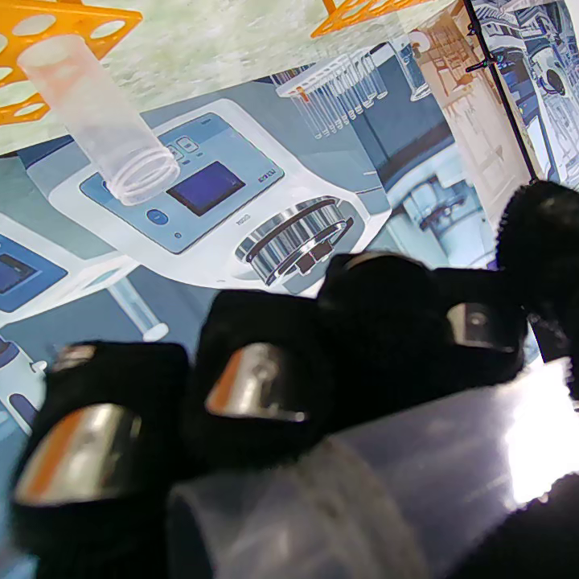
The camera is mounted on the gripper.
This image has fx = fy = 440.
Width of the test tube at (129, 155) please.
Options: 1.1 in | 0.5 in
1.1 in
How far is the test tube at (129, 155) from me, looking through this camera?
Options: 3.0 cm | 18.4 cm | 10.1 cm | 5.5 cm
18.4 cm
